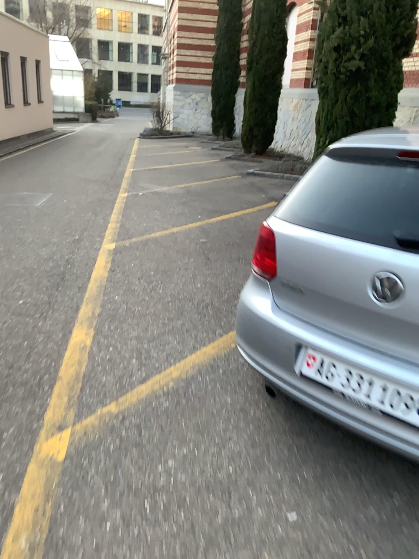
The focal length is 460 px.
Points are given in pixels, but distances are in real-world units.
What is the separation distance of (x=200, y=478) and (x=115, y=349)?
1213 millimetres

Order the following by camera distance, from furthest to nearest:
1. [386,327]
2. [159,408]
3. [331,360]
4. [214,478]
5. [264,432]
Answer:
[159,408], [264,432], [214,478], [331,360], [386,327]

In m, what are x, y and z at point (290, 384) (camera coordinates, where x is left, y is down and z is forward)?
(-0.37, 0.51, 2.13)

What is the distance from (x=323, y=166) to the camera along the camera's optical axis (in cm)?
212

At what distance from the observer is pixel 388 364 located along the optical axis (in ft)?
5.30

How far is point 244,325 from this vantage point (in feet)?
7.13

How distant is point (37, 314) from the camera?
3.38 m

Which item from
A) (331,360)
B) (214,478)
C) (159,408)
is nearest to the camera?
(331,360)

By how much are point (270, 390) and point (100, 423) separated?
930 mm

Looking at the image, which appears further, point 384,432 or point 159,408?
point 159,408

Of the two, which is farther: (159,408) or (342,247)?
(159,408)

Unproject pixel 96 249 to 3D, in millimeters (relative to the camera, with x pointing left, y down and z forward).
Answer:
(1168, -253, 4816)

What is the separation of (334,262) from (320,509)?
96 centimetres

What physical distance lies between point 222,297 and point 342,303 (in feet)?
6.35

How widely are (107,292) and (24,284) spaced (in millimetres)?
721

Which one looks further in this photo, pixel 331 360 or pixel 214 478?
pixel 214 478

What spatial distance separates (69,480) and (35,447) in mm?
269

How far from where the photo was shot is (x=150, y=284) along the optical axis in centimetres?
402

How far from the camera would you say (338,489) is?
6.30ft

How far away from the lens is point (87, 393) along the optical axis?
8.22ft

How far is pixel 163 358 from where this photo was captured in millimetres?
2879

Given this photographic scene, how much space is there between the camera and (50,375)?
2.65m

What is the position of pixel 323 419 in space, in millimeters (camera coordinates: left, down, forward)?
(-586, 747, 2381)
